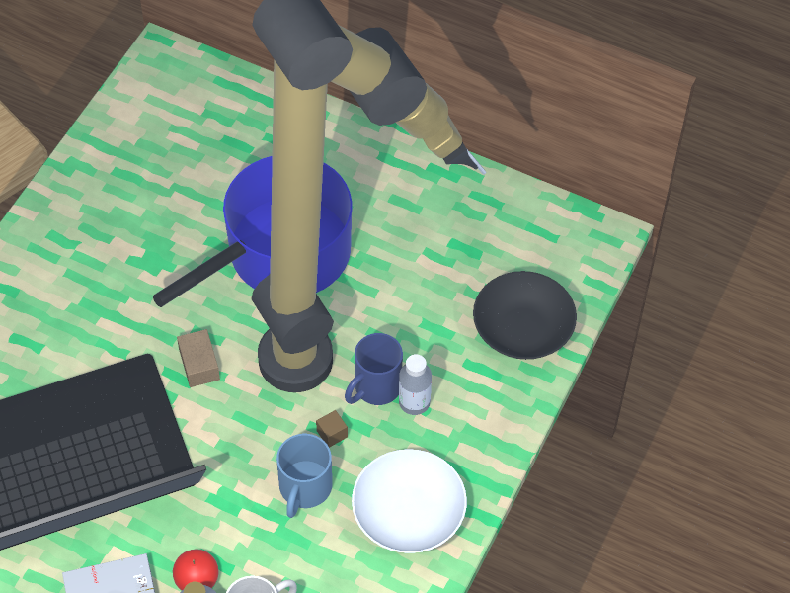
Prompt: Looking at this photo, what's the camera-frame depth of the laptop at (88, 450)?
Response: 2.81 meters

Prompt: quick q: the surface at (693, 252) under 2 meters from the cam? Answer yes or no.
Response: no

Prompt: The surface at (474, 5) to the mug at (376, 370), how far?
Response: 0.57 meters

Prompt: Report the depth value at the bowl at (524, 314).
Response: 2.96 meters

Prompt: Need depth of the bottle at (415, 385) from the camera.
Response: 2.79 meters

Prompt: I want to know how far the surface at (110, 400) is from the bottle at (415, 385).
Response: 0.47 meters

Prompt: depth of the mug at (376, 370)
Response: 2.90 meters

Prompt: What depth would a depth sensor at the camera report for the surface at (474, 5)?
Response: 2.83 meters

